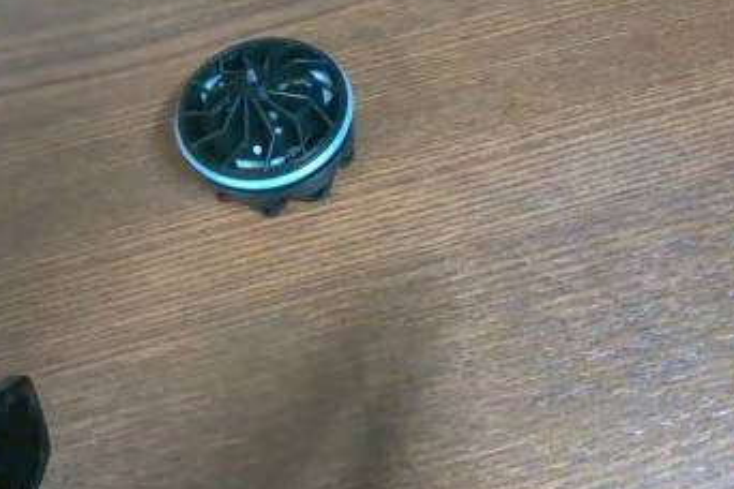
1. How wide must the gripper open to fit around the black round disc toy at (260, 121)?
It measures about 5.3 cm.
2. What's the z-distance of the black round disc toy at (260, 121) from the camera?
Its depth is about 19.8 cm.
